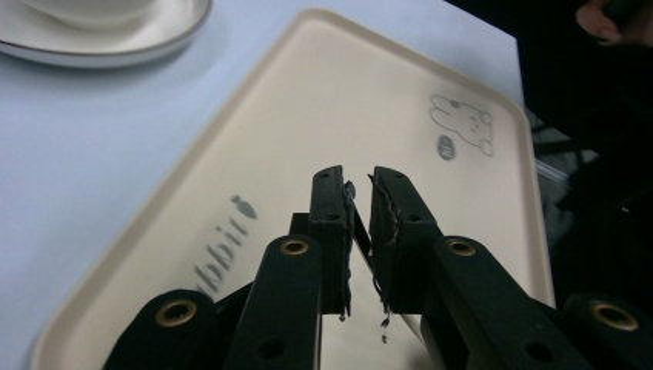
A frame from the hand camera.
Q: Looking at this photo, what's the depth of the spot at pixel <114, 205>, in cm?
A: 19
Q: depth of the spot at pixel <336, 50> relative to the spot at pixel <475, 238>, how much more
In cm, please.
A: 8
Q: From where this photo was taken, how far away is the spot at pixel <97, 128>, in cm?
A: 21
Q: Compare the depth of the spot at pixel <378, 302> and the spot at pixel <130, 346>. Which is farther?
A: spot at pixel <378, 302>
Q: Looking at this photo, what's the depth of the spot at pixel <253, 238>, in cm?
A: 20
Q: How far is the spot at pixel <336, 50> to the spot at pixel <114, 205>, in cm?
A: 25
